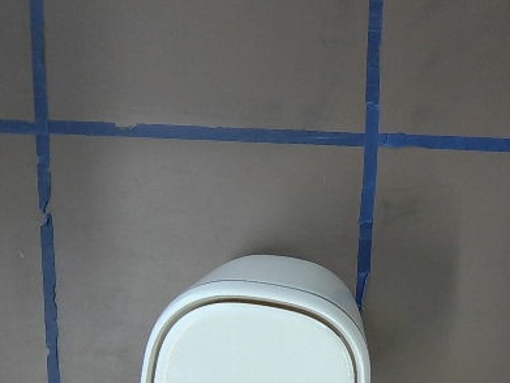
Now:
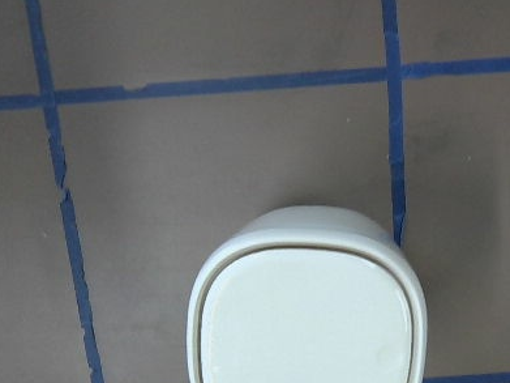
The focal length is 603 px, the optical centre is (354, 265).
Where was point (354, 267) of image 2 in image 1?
[305, 327]
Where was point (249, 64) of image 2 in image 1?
[236, 117]
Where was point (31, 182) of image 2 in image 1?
[15, 203]
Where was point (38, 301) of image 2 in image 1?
[7, 317]
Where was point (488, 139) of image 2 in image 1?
[453, 211]
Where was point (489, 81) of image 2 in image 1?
[459, 158]
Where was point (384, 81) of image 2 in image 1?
[361, 146]
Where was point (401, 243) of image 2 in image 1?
[361, 300]
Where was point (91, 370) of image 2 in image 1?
out of view
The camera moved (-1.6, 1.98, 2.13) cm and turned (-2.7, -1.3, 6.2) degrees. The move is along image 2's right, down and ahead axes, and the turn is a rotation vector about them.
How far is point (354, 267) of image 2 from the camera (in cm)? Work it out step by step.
In image 1: (305, 327)
Lens distortion: small
Corrected for the turn = (305, 327) rotated by (2.7, 1.3, -6.2) degrees = (324, 303)
Parallax in y = 303 − 267 = 36 px
Pixels from centre = 303 − 265 = 38 px
Depth = (focal length × move down − pixels from centre × move ahead) / parallax = (603 × 1.98 − 38 × 2.13) / 36 = (1193.94 − 80.94) / 36 = 1113 / 36 = 30.9 cm
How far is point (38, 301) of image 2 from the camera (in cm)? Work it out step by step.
In image 1: (7, 317)
Lens distortion: small
Corrected for the turn = (7, 317) rotated by (2.7, 1.3, -6.2) degrees = (32, 324)
Parallax in y = 324 − 301 = 23 px
Pixels from centre = 324 − 265 = 59 px
Depth = (focal length × move down − pixels from centre × move ahead) / parallax = (603 × 1.98 − 59 × 2.13) / 23 = (1193.94 − 125.67) / 23 = 1068.27 / 23 = 46.4 cm
